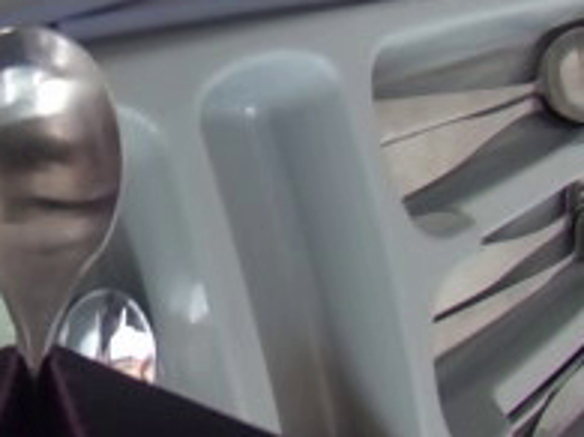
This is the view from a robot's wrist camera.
Distance of the point at column 94, row 25 from the lens (millimetres)? Roughly is fine.
Answer:
175 millimetres
Out of the point at column 444, row 205 and the point at column 244, row 321, which is closer in?
Answer:
the point at column 244, row 321
What depth does the camera see the point at column 306, row 249 at (millimetres)? Roughly is fine.
Answer:
194 millimetres
